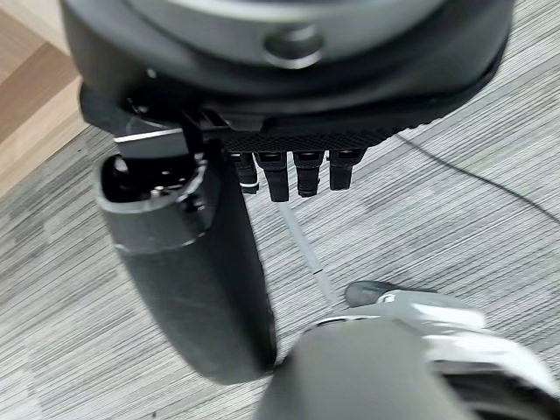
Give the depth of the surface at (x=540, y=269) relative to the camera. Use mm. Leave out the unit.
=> 466
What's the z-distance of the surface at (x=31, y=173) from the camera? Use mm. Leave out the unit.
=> 850
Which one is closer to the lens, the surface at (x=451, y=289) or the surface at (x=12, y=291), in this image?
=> surface at (x=451, y=289)
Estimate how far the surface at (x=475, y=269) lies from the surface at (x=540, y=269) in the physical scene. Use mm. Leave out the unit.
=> 101
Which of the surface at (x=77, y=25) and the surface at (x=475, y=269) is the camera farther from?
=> surface at (x=475, y=269)
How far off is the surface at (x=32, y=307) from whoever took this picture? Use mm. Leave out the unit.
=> 790
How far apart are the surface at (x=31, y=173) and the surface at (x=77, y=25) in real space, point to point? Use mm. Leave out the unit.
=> 1114
